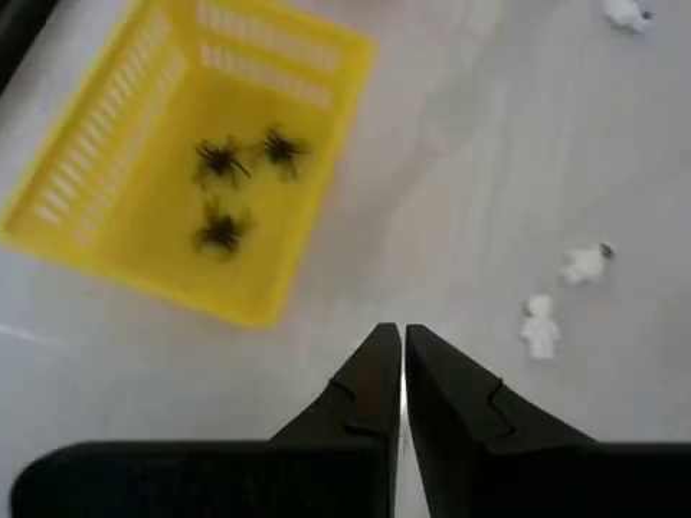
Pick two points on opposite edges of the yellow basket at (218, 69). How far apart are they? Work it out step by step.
Actual size ≈ 11.2 cm
Opposite edges: (73, 99), (324, 190)
Size in pixels = √((324 − 73)² + (190 − 99)²) = 267 px
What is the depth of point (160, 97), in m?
0.25
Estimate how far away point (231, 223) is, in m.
0.24
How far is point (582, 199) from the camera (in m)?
0.29
